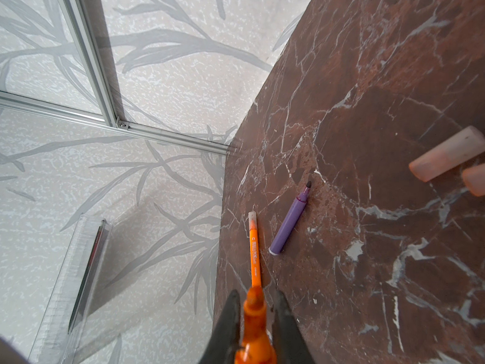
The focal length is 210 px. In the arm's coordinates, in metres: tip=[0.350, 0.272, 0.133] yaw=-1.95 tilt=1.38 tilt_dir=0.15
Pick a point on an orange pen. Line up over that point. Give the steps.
Orange pen: pixel (255, 250)
Spot straight below the gripper: (428, 302)
Offset right in the image ≈ -0.257 m
Offset up in the image ≈ 0.089 m
Image right, in the arm's axes = (cos(yaw), sin(yaw)) = (cos(-1.95), sin(-1.95)) = (-0.370, -0.929)
Image up, in the arm's axes = (-sin(yaw), cos(yaw)) = (0.929, -0.370)
Move = offset right × image right + offset up × image up = -0.257 × (-0.370, -0.929) + 0.089 × (0.929, -0.370) = (0.178, 0.206) m
Target = tip + move = (0.350, 0.272) + (0.178, 0.206) = (0.528, 0.478) m
Length of the move = √(0.178² + 0.206²) = 0.272 m
Lined up already (within 0.02 m)? 0.272 ≥ 0.02, so no
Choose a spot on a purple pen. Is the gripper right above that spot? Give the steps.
Purple pen: pixel (289, 225)
Spot straight below the gripper: (428, 302)
Offset right in the image ≈ -0.135 m
Offset up in the image ≈ 0.091 m
Image right, in the arm's axes = (cos(yaw), sin(yaw)) = (cos(-1.95), sin(-1.95)) = (-0.370, -0.929)
Image up, in the arm's axes = (-sin(yaw), cos(yaw)) = (0.929, -0.370)
Move = offset right × image right + offset up × image up = -0.135 × (-0.370, -0.929) + 0.091 × (0.929, -0.370) = (0.134, 0.092) m
Target = tip + move = (0.350, 0.272) + (0.134, 0.092) = (0.484, 0.364) m
Length of the move = √(0.134² + 0.092²) = 0.163 m
Lined up (within 0.02 m)? 0.163 ≥ 0.02, so no
